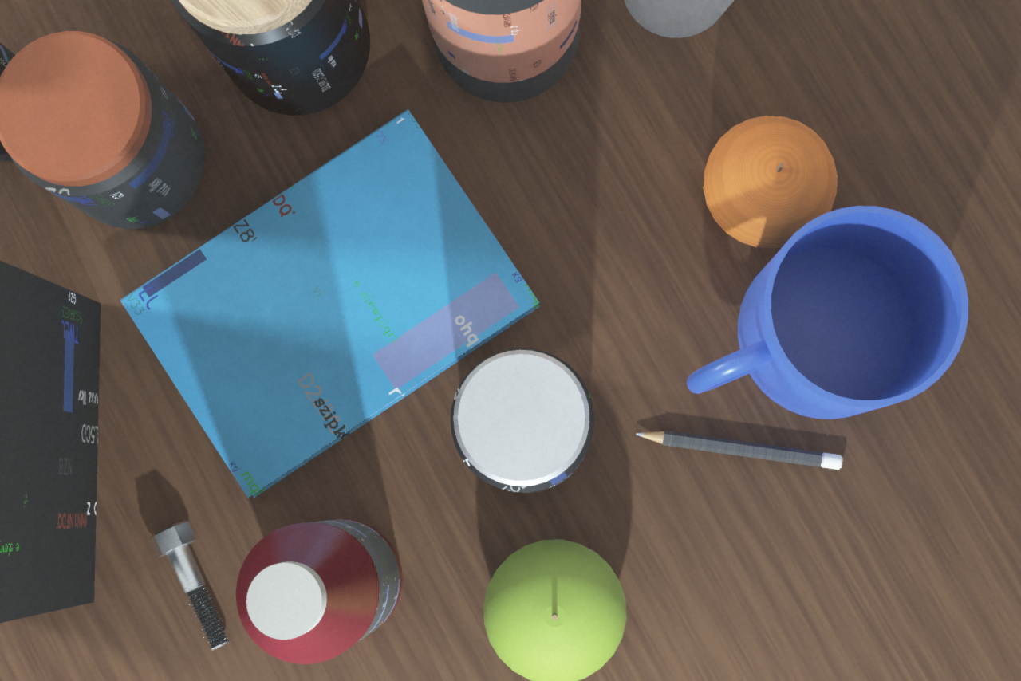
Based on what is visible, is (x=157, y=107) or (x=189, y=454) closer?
(x=157, y=107)

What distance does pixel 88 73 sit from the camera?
71.1 centimetres

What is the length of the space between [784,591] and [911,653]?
69 millimetres

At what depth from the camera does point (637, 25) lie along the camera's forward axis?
82.4cm

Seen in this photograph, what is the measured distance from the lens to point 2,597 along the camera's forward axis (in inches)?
26.40

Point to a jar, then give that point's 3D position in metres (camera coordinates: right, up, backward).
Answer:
(100, 130), at (-0.183, 0.094, -0.709)

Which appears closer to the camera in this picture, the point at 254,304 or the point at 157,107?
the point at 157,107

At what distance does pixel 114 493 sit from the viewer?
2.652 ft

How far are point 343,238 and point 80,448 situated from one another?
0.17m

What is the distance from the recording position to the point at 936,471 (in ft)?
2.61

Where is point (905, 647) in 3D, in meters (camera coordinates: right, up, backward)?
(0.196, -0.152, -0.789)

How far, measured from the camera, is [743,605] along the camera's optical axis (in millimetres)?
793

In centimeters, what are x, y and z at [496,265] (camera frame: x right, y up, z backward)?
(-0.7, 3.7, -79.7)

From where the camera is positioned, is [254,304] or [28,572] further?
[254,304]

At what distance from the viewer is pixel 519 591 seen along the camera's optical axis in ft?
2.42

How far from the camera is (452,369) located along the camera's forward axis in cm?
80.9

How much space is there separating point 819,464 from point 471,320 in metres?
0.19

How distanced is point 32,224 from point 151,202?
8.8cm
